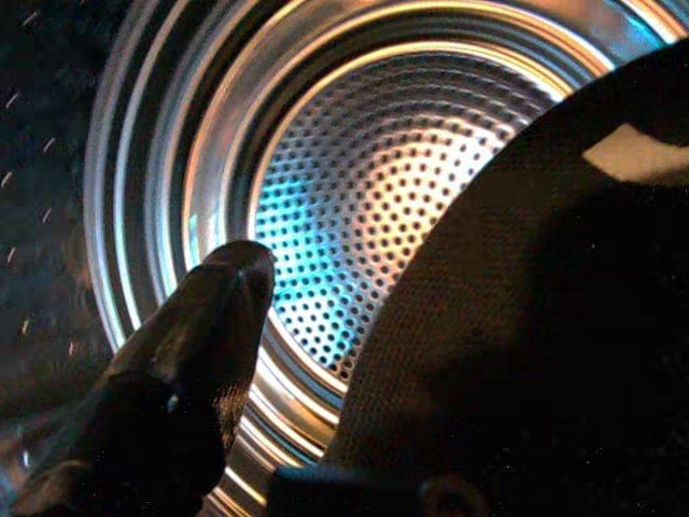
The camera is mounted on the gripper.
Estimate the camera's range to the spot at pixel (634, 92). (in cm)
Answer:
7.4
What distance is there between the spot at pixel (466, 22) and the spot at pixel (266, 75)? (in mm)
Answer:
179
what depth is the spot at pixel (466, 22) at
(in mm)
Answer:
334
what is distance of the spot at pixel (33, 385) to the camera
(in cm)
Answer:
34.9
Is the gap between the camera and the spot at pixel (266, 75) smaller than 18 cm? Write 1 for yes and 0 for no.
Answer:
0
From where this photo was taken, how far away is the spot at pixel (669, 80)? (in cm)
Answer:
7.6
